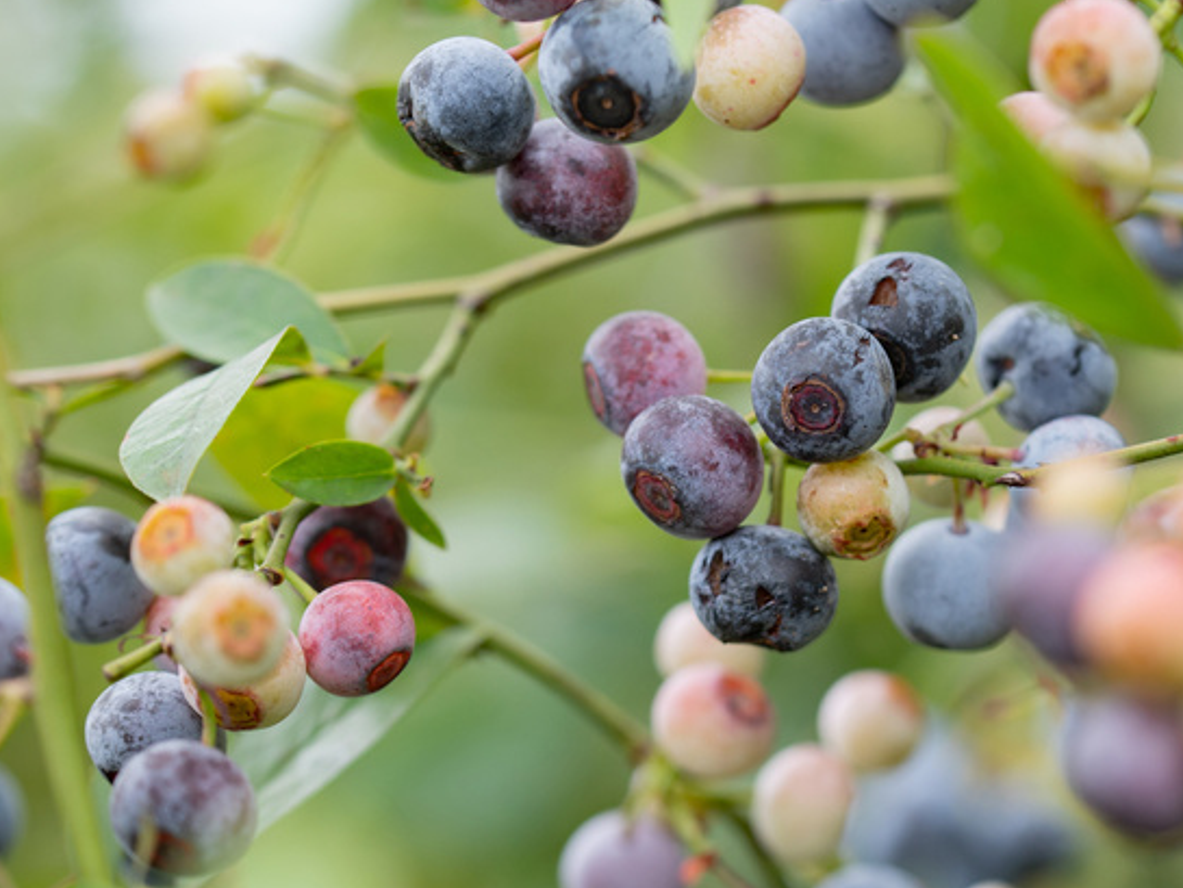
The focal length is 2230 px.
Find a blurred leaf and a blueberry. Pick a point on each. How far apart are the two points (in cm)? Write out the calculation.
Blurred leaf: at (1038, 213), depth ≈ 15.6 cm
Blueberry: at (615, 68), depth ≈ 19.8 cm
Difference in the image plane ≈ 3.8 cm
Depth difference = 19.8 - 15.6 = 4.2 cm
Straight-line distance = √(difference in the image plane² + depth difference²) = √(3.8² + 4.2²) = 5.7 cm
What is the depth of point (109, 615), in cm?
22.4
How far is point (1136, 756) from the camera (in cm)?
14.7
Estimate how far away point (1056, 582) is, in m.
0.150
